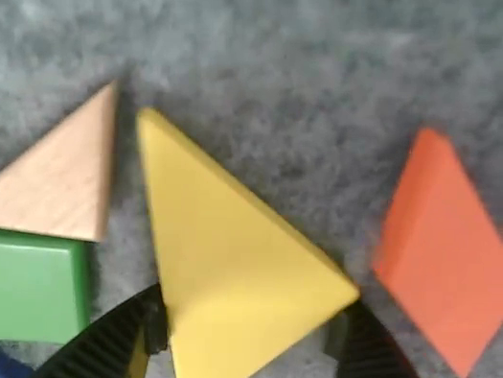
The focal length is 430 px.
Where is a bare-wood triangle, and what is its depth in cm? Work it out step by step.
Pixel: (54, 187)
Edges: (29, 148), (101, 236)
Size in pixels = sqrt((101 - 29)^2 + (236 - 148)^2) = 114 px
Actual size ≈ 2.4 cm
Depth = focal length * actual size / size in pixels = 430 * 2.4 / 114 = 9.1 cm
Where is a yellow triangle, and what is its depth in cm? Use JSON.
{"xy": [226, 260], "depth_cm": 10.0}
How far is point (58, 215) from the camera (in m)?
0.094
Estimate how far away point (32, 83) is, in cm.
8.8
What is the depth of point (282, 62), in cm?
8.1
